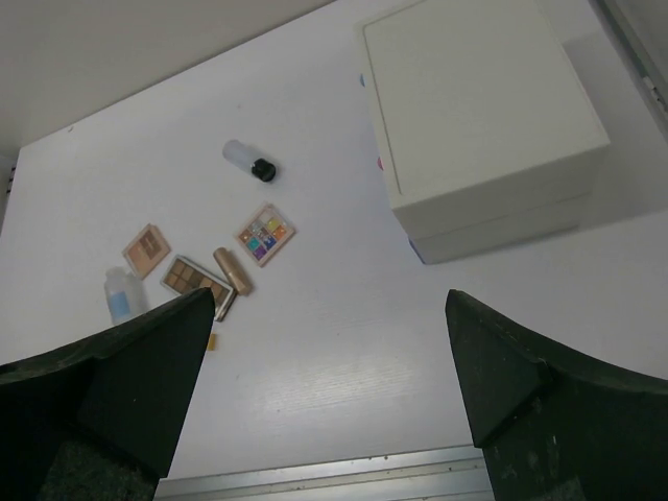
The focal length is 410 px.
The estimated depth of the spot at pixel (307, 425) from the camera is 0.472 m.
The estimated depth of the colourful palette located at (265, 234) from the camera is 0.579 m.
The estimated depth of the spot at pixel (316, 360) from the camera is 0.494 m.
